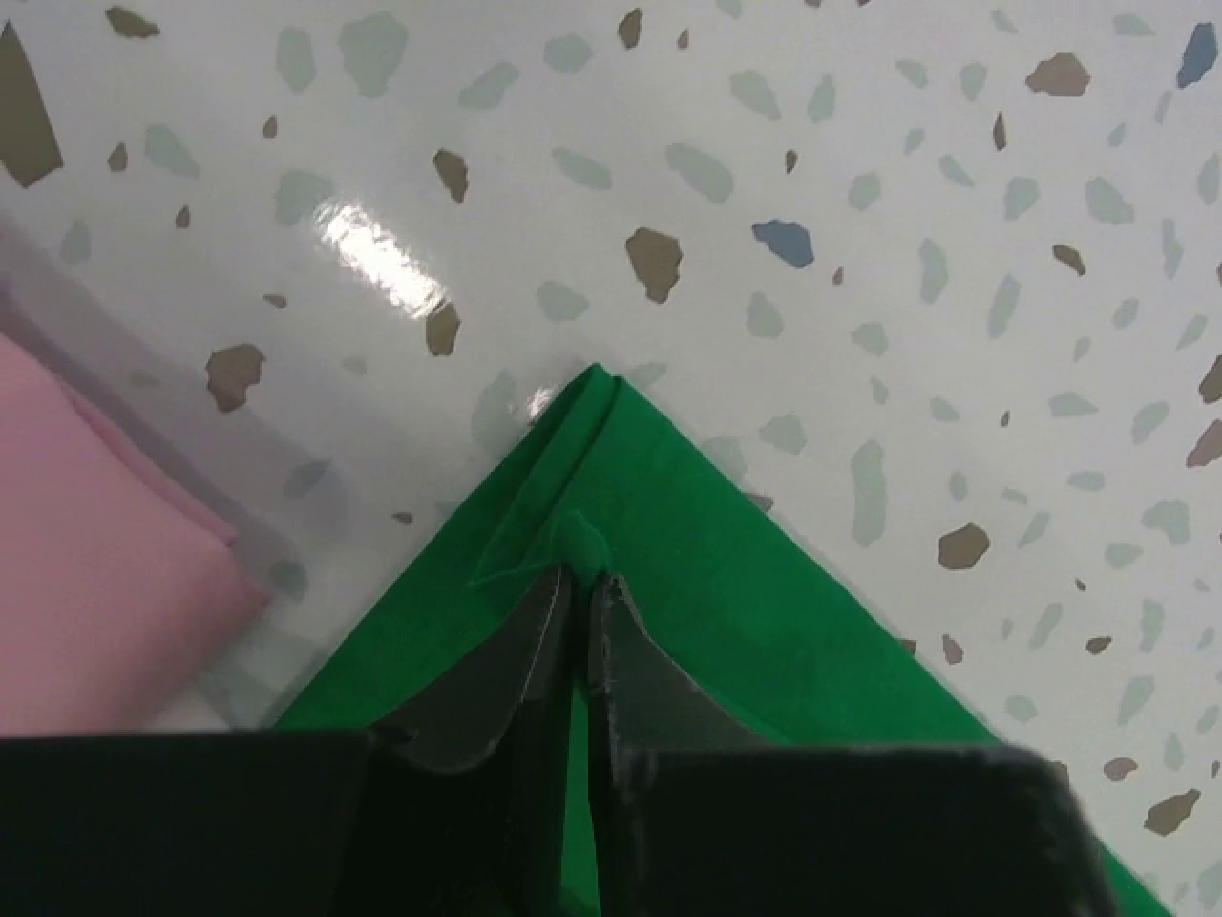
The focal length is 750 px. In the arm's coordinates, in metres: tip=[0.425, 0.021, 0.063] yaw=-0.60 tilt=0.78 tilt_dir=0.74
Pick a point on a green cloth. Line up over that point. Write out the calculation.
Green cloth: pixel (604, 488)
Going straight down, the gripper lands at: (548, 543)
Error right in the image: about 0.016 m
Error up in the image: about 0.014 m
Image right, in the arm's axes = (cos(yaw), sin(yaw)) = (cos(-0.60), sin(-0.60)) = (0.825, -0.565)
Image up, in the arm's axes = (-sin(yaw), cos(yaw)) = (0.565, 0.825)
Move = error right * image right + error up * image up = 0.016 * (0.825, -0.565) + 0.014 * (0.565, 0.825) = (0.021, 0.003) m
Target = tip + move = (0.425, 0.021) + (0.021, 0.003) = (0.446, 0.024) m
Distance to move = sqrt(0.021^2 + 0.003^2) = 0.021 m
Lined up to begin with (within 0.02 m)? 0.021 >= 0.02, so no
